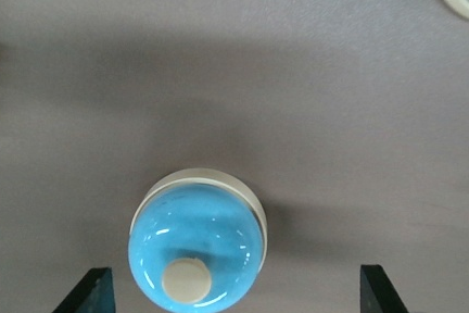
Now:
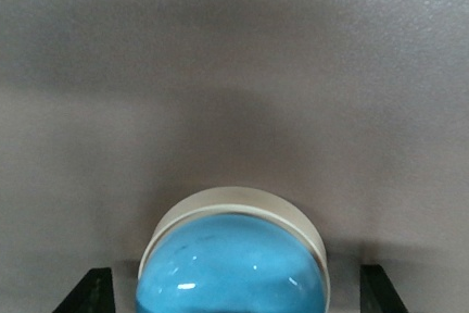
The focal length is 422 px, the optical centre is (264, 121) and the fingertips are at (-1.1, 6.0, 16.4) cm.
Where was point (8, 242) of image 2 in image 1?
[38, 211]
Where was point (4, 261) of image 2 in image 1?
[39, 225]
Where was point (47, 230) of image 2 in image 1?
[67, 202]
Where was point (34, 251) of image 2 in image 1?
[60, 218]
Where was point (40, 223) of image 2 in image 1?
[62, 196]
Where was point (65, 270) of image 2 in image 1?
[85, 232]
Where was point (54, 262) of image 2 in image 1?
[76, 226]
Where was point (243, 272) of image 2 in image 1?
[203, 222]
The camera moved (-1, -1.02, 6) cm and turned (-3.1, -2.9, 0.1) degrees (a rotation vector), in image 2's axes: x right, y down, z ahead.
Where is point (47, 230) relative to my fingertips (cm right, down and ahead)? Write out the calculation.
In image 1: (67, 202)
Lens distortion: small
Without the rotation = (67, 202) rotated by (3.1, 2.9, -0.1) degrees = (94, 177)
Disparity in y = 177 - 230 = -53 px
Pixels from centre = 177 - 121 = 56 px
Depth = (focal length · move down - pixels from centre · move ahead) / disparity = (422 · (-1.02) - 56 · 6) / (-53) = (-430.44 - 336) / (-53) = -766.44 / (-53) = 14.5 cm
Right of the camera = (x - centre x) · depth / focal length = (47 - 264) · 14.5 / 422 = -7.5 cm
Down from the camera = (y - centre y) · depth / focal length = (230 - 121) · 14.5 / 422 = 3.7 cm
Offset = (right, down, depth) - fingertips = (-7.5, 3.7, 14.5) - (-1.1, 6.0, 16.4) = (-6.4, -2.3, -1.9) cm
Between the fingers? no
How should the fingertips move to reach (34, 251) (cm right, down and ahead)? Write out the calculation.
In image 1: (60, 218)
Lens distortion: small
Without the rotation = (60, 218) rotated by (3.1, 2.9, -0.1) degrees = (88, 193)
Disparity in y = 193 - 251 = -58 px
Pixels from centre = 193 - 121 = 72 px
Depth = (focal length · move down - pixels from centre · move ahead) / disparity = (422 · (-1.02) - 72 · 6) / (-58) = (-430.44 - 432) / (-58) = -862.44 / (-58) = 14.9 cm
Right of the camera = (x - centre x) · depth / focal length = (34 - 264) · 14.9 / 422 = -8.1 cm
Down from the camera = (y - centre y) · depth / focal length = (251 - 121) · 14.9 / 422 = 4.6 cm
Offset = (right, down, depth) - fingertips = (-8.1, 4.6, 14.9) - (-1.1, 6.0, 16.4) = (-7.0, -1.4, -1.5) cm
Between the fingers? no
